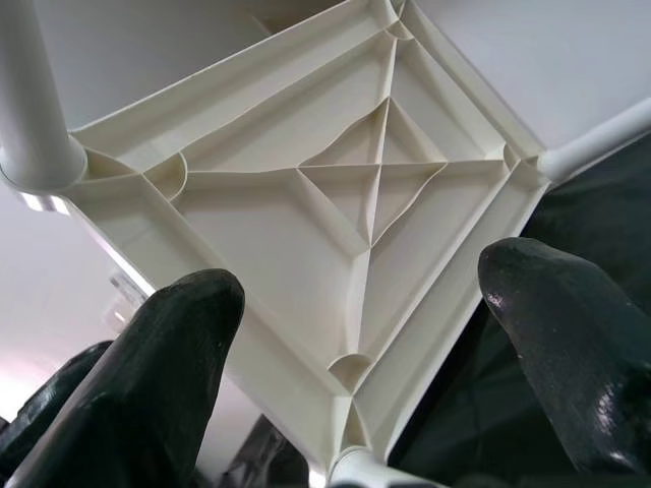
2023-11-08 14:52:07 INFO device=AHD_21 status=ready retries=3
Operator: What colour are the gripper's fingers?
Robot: Black
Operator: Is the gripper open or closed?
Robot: Open
Operator: need distance the point at (x=375, y=129) to the tabletop @ (x=356, y=204)
Use cm.
Robot: 9.5 cm.
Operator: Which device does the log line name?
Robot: AHD_21
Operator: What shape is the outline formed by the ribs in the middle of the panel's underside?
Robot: A diamond
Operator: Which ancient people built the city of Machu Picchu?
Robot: The Inca
